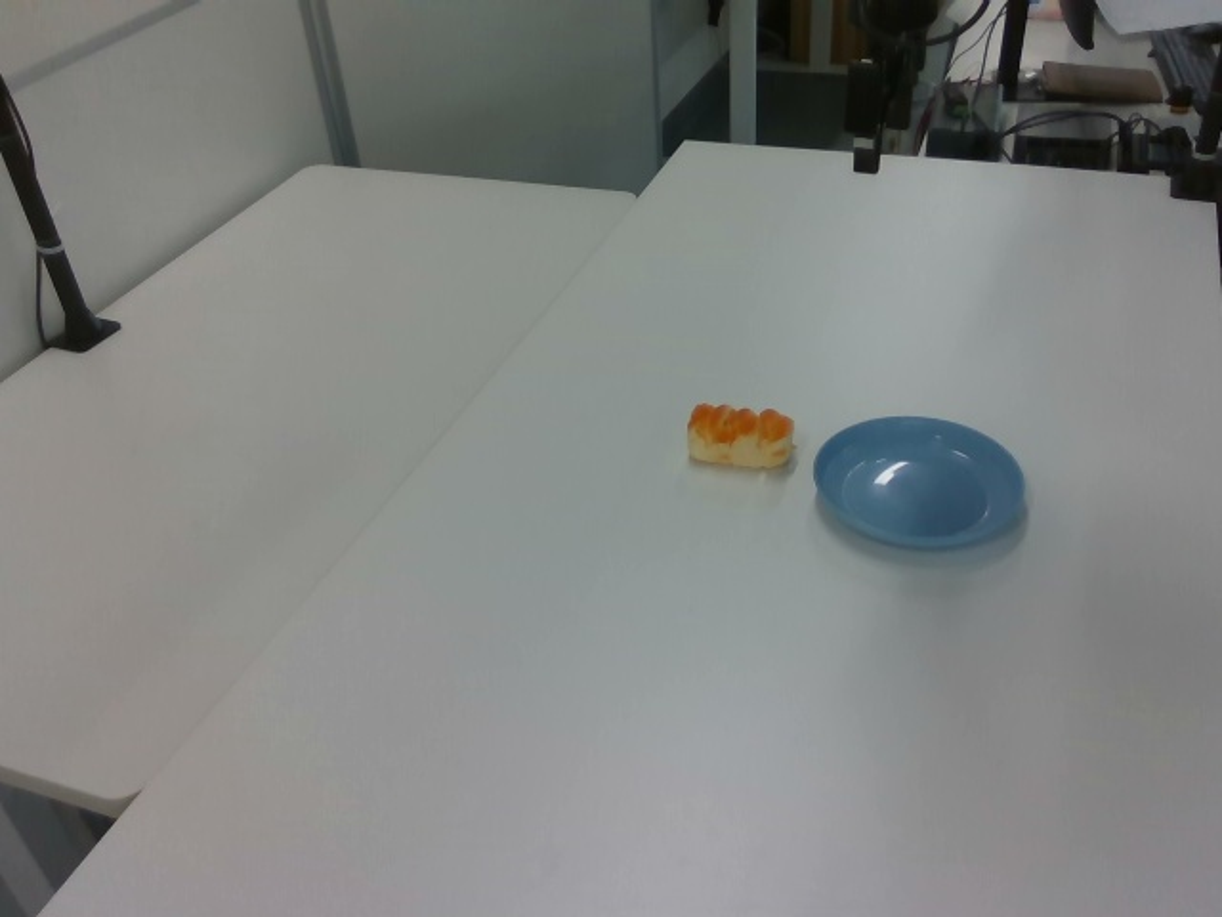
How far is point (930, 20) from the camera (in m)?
0.94
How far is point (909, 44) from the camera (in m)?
0.98
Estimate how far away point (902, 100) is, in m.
1.05
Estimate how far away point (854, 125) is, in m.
0.96
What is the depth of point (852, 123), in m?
0.96
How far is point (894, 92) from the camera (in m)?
0.96
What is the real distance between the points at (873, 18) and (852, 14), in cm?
2.2
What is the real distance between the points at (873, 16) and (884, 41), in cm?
2.2
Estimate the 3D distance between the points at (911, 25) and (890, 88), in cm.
5.2
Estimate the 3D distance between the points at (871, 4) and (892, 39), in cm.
3.5
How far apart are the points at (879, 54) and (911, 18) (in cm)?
3.7
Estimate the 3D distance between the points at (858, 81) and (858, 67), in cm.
1.1
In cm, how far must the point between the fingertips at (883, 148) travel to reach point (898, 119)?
4.4
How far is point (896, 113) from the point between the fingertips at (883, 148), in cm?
4.5
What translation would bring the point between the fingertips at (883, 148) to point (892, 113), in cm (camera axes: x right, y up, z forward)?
1.4, 3.7, 2.2
